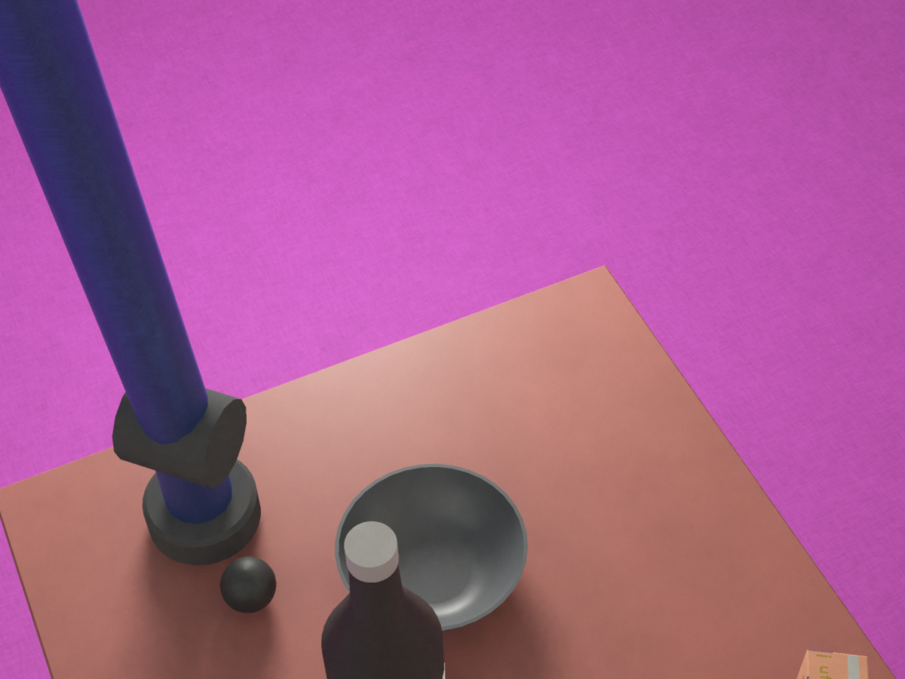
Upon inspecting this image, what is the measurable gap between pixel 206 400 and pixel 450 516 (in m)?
0.233

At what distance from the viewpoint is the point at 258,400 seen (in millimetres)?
1289

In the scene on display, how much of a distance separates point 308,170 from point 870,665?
158.3 cm

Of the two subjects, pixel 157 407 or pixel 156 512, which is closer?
pixel 157 407

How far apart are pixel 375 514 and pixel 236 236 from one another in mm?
1301

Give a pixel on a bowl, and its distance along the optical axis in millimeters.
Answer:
(445, 538), 1196 millimeters

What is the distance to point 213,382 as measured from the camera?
88.17 inches

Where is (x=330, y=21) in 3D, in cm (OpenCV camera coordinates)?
(-22.2, -57.9, 275.0)

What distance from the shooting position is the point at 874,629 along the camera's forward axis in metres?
1.967

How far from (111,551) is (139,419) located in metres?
0.175

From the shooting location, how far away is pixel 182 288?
235.6 centimetres

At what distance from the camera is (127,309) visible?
3.118ft

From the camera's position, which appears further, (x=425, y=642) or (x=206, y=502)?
(x=206, y=502)

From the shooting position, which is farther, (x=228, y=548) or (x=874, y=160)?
(x=874, y=160)

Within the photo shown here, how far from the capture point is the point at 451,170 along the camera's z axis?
2.507 m

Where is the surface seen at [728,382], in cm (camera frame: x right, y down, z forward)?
(40.6, 6.3, 222.2)

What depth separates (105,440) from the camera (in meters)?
2.178

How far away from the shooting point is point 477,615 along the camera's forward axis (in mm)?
1127
